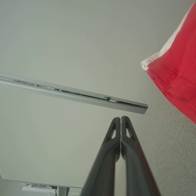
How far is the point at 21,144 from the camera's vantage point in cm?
101.9

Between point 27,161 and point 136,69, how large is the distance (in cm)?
109.1

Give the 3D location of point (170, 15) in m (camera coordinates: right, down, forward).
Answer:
(0.304, -0.347, 0.541)

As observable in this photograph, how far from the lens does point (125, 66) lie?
2.214 feet

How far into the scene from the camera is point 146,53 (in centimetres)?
62.5

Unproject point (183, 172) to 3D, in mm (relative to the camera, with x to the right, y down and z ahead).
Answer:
(142, 125, 197)

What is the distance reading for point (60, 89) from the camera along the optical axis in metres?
0.783

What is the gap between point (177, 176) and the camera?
20.8 centimetres

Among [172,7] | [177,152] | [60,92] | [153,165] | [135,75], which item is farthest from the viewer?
[60,92]

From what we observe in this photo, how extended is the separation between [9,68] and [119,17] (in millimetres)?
594

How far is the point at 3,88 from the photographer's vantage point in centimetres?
80.9

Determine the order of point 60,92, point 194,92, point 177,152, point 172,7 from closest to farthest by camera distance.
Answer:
point 194,92 < point 177,152 < point 172,7 < point 60,92

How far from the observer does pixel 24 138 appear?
0.986 m

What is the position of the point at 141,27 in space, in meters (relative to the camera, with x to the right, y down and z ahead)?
(0.186, -0.306, 0.580)

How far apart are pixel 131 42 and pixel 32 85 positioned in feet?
1.851

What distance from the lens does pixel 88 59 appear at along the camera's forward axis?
0.680 m

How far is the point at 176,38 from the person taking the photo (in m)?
0.190

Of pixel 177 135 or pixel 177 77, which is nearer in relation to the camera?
pixel 177 77

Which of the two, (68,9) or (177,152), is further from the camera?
(68,9)

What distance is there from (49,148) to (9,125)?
29.5 cm

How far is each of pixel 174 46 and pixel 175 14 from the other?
0.489 m

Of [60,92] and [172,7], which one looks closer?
[172,7]

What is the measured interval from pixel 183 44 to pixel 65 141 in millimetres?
943
